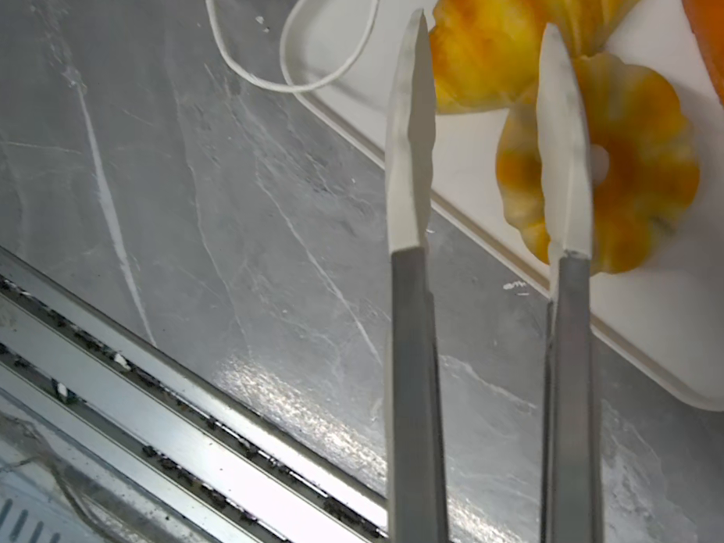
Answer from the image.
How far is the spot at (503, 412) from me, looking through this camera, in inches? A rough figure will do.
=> 10 in or so.
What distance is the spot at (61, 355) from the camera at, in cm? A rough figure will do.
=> Roughly 34 cm.
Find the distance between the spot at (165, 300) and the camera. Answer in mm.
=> It's about 328 mm away.
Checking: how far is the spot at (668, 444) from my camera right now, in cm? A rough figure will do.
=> 23 cm.
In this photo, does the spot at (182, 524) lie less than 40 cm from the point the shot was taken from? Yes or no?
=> yes
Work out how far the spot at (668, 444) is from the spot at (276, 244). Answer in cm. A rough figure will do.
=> That's roughly 23 cm.
